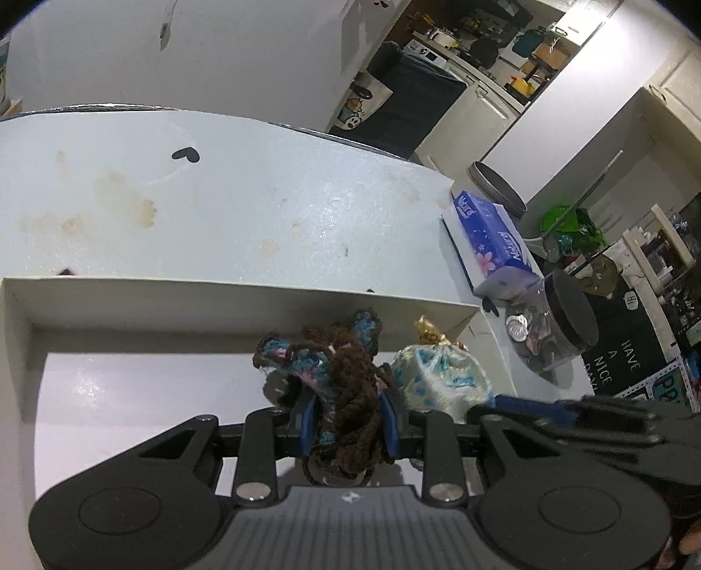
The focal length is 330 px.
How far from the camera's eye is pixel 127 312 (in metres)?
0.14

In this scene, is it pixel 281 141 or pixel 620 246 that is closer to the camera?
pixel 281 141

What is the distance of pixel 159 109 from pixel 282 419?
0.37 meters

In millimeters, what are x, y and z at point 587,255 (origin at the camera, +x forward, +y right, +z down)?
(1333, 1225, -334)

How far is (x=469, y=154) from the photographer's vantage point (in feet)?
5.63

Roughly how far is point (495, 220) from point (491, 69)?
106.43 inches

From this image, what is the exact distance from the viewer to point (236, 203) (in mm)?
250

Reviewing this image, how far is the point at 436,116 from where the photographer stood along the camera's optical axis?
1.04m

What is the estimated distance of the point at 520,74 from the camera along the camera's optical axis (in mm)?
1677

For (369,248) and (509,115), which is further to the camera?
(509,115)

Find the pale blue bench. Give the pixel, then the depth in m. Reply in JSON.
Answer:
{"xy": [262, 197], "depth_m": 0.268}

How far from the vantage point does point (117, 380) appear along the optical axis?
14.3 centimetres

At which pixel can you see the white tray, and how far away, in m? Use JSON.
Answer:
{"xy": [236, 298], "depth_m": 0.160}

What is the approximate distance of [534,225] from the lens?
5.034 feet

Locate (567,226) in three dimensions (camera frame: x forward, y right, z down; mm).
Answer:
(1337, 1104, -472)

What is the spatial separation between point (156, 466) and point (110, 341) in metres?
0.13

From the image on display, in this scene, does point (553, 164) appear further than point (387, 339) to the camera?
Yes

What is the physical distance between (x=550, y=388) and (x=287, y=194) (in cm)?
35.8

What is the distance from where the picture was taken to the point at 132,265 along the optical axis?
18.2cm
